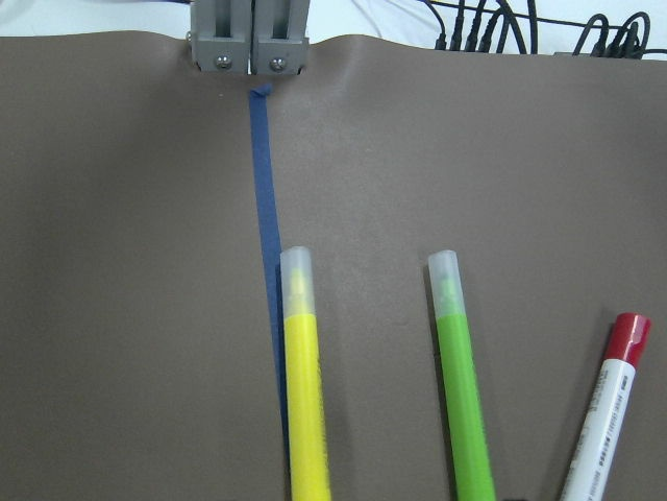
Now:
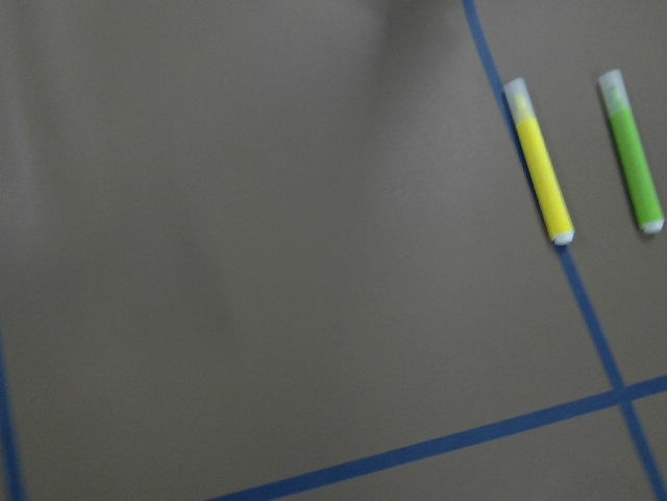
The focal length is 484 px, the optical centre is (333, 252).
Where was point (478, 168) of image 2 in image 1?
[204, 388]
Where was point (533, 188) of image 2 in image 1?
[292, 434]
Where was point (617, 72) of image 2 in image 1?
[452, 255]
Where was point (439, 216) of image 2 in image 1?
[102, 479]
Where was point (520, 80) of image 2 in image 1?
[303, 250]
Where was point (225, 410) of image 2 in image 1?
out of view
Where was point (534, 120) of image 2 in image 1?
[310, 315]
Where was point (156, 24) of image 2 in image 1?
out of view
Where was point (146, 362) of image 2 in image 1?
out of view
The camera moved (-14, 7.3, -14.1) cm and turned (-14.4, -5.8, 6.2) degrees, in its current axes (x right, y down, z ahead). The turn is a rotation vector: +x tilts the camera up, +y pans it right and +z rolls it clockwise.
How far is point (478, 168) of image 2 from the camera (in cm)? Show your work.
Match in image 1: (204, 388)
Lens distortion: small
With the camera's turn undone = (204, 388) rotated by (14.4, 5.8, -6.2) degrees = (267, 271)
Parallax in x = 267 - 478 = -211 px
Pixels from centre = 267 - 333 = -66 px
Depth = (focal length * move right - pixels from centre * move ahead) / parallax = (484 * (-14) - (-66) * (-14.1)) / (-211) = (-6776 - 930.6) / (-211) = -7706.6 / (-211) = 36.5 cm
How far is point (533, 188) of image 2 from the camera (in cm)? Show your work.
Match in image 1: (292, 434)
Lens distortion: small
With the camera's turn undone = (292, 434) rotated by (14.4, 5.8, -6.2) degrees = (355, 305)
Parallax in x = 355 - 533 = -178 px
Pixels from centre = 355 - 333 = 22 px
Depth = (focal length * move right - pixels from centre * move ahead) / parallax = (484 * (-14) - 22 * (-14.1)) / (-178) = (-6776 - (-310.2)) / (-178) = -6465.8 / (-178) = 36.3 cm
